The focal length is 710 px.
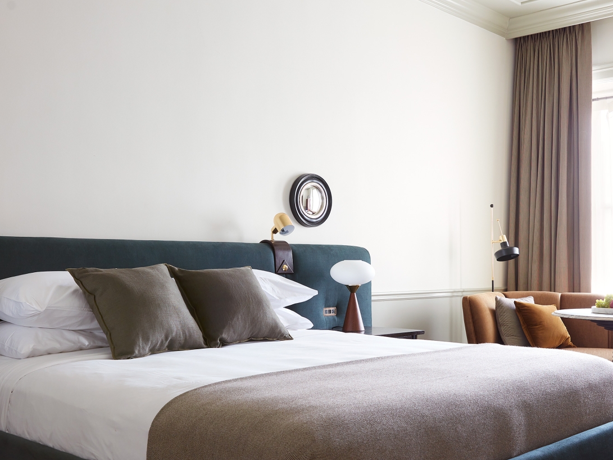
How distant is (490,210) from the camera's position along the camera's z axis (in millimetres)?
5895

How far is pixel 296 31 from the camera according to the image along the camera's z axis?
4.46m

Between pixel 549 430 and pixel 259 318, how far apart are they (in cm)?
147

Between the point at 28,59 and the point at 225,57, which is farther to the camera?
the point at 225,57

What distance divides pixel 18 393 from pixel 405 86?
3587mm

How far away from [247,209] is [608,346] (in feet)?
9.06

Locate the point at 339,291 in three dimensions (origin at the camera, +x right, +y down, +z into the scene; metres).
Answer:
(0.21, 0.37, 4.33)

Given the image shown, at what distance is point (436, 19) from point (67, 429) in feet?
14.1

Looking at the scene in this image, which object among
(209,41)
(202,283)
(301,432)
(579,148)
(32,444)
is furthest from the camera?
(579,148)

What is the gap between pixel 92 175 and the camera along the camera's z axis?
356cm

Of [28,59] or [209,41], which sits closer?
[28,59]

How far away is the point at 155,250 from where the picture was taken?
3.57 metres

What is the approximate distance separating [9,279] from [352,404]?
5.73ft

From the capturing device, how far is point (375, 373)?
7.31ft

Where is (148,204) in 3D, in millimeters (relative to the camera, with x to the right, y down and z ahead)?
(-808, -130, 3749)

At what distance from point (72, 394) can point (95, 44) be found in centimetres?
200

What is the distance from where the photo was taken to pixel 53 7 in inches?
136

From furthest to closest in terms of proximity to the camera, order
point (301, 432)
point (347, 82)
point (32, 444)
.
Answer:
point (347, 82), point (32, 444), point (301, 432)

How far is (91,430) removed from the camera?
6.73 ft

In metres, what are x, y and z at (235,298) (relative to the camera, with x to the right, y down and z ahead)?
(-0.32, 0.31, 3.20)

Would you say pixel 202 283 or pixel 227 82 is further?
pixel 227 82

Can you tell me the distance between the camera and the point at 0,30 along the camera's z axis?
129 inches

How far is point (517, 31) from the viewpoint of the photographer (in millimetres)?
5981
